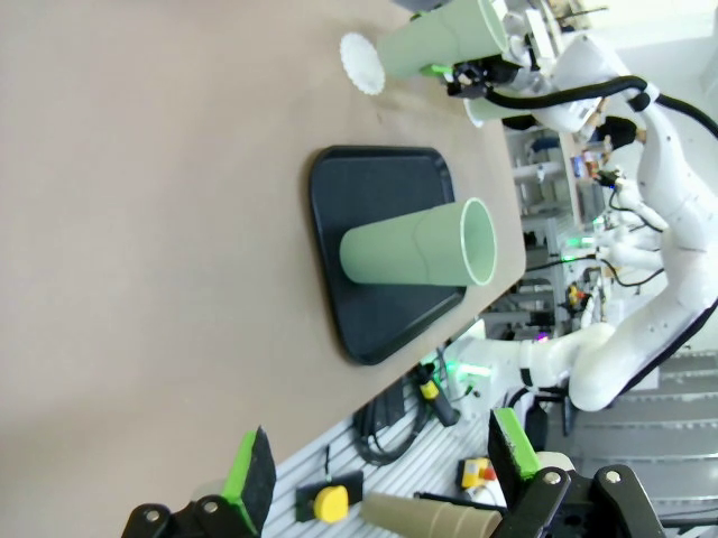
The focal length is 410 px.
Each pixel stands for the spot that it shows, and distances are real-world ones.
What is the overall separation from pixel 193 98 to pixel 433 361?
698 mm

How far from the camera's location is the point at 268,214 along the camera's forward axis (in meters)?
0.391

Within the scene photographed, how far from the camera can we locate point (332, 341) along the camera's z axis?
1.474 ft

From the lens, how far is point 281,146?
1.333 ft

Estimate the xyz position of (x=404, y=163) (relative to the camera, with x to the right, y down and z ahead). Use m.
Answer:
(0.066, -0.164, 0.583)

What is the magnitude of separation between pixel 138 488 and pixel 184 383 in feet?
0.326

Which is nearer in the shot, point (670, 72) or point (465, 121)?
point (465, 121)

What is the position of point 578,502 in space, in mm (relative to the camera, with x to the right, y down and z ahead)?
(55, 57, 81)

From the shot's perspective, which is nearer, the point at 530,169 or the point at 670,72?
the point at 530,169

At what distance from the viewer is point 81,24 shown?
23.4cm

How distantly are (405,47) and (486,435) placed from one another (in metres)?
1.052

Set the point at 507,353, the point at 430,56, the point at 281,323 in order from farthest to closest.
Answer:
1. the point at 507,353
2. the point at 430,56
3. the point at 281,323

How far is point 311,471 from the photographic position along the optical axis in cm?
60.0

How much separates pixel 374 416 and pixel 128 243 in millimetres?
541

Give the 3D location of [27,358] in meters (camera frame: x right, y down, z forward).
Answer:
(-0.230, 0.058, 0.211)

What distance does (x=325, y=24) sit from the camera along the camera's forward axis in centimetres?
47.0

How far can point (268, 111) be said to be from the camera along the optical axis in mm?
396

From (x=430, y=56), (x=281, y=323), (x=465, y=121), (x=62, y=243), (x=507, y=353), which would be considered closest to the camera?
(x=62, y=243)

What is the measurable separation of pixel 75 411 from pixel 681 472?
406.1 centimetres

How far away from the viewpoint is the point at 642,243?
197.7 centimetres

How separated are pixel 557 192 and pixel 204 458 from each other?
3.428m

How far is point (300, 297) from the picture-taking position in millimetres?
416

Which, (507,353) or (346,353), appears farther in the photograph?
(507,353)
